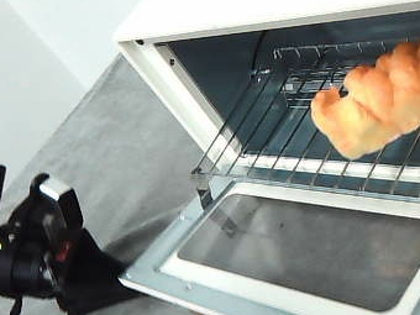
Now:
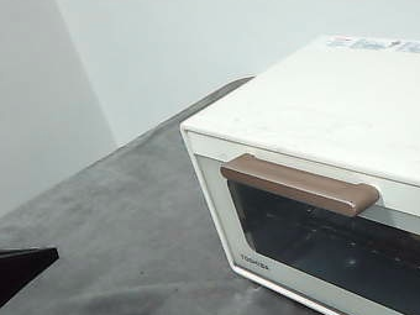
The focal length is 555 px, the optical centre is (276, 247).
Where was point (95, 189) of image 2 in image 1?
[76, 143]
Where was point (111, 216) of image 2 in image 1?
[99, 164]
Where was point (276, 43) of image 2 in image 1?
out of view
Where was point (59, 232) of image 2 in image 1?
hidden
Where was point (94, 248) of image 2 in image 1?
[92, 200]
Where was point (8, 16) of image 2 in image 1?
out of view
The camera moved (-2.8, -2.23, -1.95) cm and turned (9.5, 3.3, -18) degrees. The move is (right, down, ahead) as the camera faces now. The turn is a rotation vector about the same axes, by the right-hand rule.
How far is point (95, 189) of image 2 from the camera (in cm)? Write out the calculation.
Match in image 1: (76, 143)
Lens distortion: small
Without the rotation = (76, 143) rotated by (-9.5, -3.3, 18) degrees = (73, 173)
Shift in x = 73 - 95 = -22 px
Pixels from centre = 73 - 276 = -203 px
Depth = (focal length * move right - pixels from centre * move ahead) / shift = (555 * (-2.8) - (-203) * (-1.95)) / (-22) = (-1554 - 395.85) / (-22) = -1949.85 / (-22) = 88.6 cm
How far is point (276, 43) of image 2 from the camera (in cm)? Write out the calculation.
Match in image 1: out of view, so can't triangulate
Depth ~ 101.7 cm
